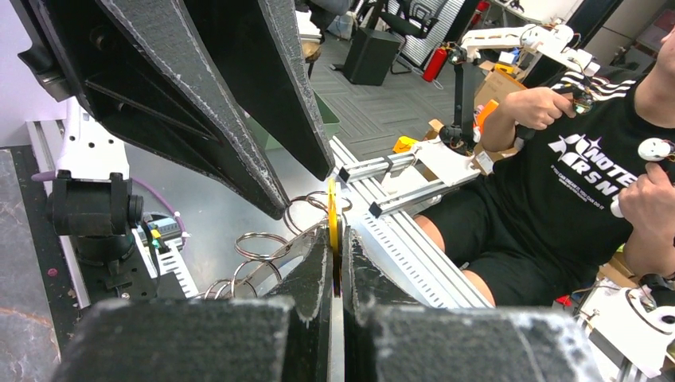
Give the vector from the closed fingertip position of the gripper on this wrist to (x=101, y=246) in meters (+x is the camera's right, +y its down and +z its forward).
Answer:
(-0.301, 0.050, 0.278)

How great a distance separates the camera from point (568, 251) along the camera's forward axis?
2.755ft

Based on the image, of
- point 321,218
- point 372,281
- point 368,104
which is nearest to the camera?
point 372,281

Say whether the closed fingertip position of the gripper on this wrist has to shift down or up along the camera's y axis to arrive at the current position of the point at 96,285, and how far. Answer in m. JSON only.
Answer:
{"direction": "down", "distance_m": 0.101}

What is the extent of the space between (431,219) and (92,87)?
2.678 ft

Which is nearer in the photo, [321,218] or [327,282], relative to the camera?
[327,282]

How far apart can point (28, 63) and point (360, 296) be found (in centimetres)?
13.5

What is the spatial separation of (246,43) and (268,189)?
0.180 ft

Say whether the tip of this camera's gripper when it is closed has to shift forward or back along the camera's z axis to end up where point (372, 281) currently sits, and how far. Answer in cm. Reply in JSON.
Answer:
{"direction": "back", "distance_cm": 6.2}

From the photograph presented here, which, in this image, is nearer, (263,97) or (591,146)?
(263,97)

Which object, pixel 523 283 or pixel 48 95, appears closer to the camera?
pixel 48 95

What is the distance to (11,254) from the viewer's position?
43.5 cm

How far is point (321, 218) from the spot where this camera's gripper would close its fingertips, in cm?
52.4

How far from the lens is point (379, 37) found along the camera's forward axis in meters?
3.101

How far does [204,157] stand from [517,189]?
0.922 m

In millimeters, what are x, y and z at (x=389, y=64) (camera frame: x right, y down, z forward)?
(455, -1238, 3345)

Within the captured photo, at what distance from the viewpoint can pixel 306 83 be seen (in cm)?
12.8

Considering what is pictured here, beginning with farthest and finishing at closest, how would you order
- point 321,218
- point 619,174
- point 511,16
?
1. point 511,16
2. point 619,174
3. point 321,218

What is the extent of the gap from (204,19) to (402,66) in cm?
427.2

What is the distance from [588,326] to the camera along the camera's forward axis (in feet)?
2.238

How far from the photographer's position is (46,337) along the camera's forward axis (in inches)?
15.22

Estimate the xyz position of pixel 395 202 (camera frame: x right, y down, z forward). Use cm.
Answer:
(11.3, 2.3, 74.9)

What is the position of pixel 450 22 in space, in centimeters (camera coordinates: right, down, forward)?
(119.2, -186.9, 377.3)

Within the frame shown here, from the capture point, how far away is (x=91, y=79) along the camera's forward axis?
0.372 ft

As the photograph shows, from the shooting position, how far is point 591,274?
35.14 inches

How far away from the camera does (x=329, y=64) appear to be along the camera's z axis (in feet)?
11.146

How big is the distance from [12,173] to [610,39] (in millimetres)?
4577
